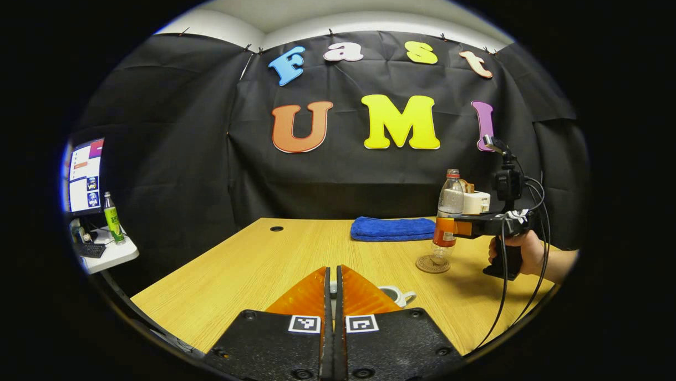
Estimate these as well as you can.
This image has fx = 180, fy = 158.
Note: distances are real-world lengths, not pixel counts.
Input: Give an estimate of the distance between pixel (248, 71) and pixel (412, 121).
Output: 104.9 centimetres
Input: Compute the norm of the vector from pixel (426, 215) to pixel (481, 197).
Output: 29.4 centimetres
Input: which one is more distant pixel (426, 215) or pixel (406, 291)
Output: pixel (426, 215)
